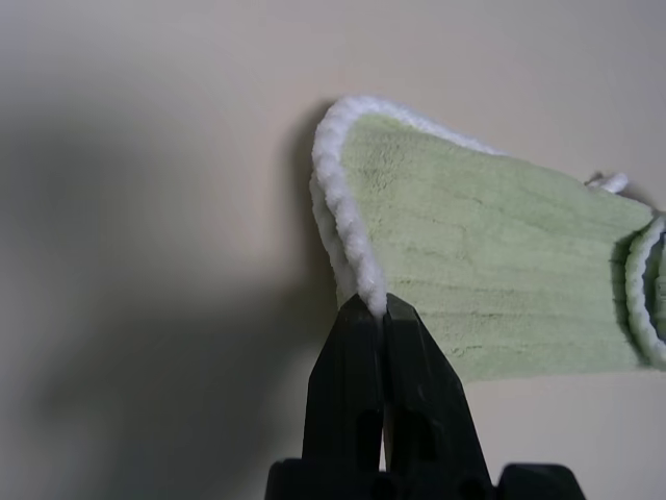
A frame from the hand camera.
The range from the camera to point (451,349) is 15.5 cm.
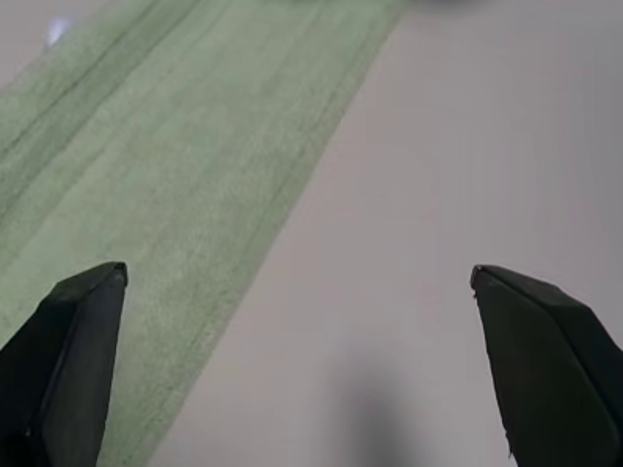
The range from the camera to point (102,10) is 25.4 cm.
